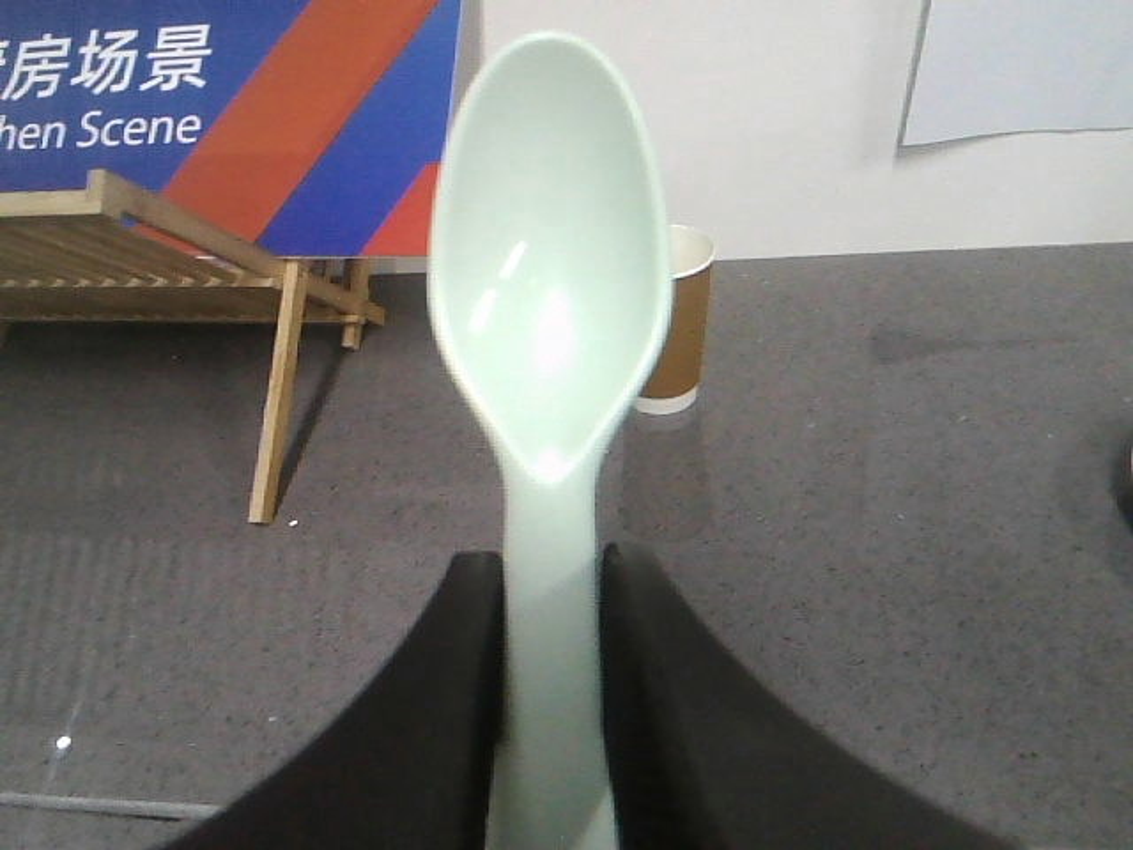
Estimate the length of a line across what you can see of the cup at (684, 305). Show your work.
True size ≈ 14.3 cm
Opposite edges: (663, 413), (699, 232)
Size in the image = √((699 - 663)² + (413 - 232)²) = 185 px
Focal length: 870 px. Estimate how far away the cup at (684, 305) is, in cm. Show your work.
Distance = focal length · true size / size in the image = 870 · 14.3 / 185 = 67.2 cm
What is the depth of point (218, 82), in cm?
71.3
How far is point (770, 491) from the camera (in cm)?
61.1
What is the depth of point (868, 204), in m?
0.850
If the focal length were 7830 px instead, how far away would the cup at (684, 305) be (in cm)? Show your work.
Distance = focal length · true size / size in the image = 7830 · 14.3 / 185 = 605.2 cm
